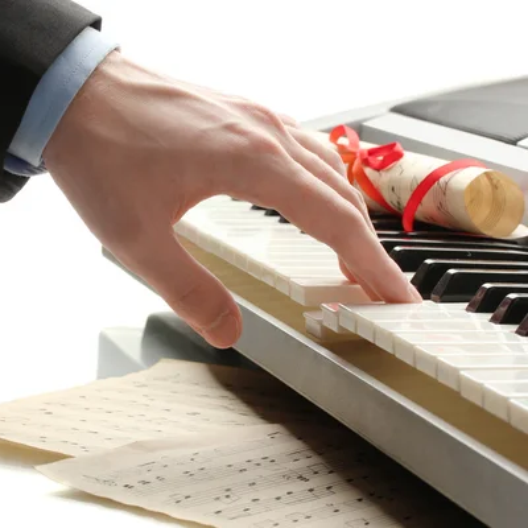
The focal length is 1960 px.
Looking at the black piano key @ (442, 236) and the white piano key @ (430, 326), the camera sits closer to the white piano key.
The blue shirt cuff @ (54, 99) sits 91 cm from the camera.
The true width of the white piano key @ (430, 326) is 2 cm.
Taking its longest dimension, the blue shirt cuff @ (54, 99) measures about 8 cm.
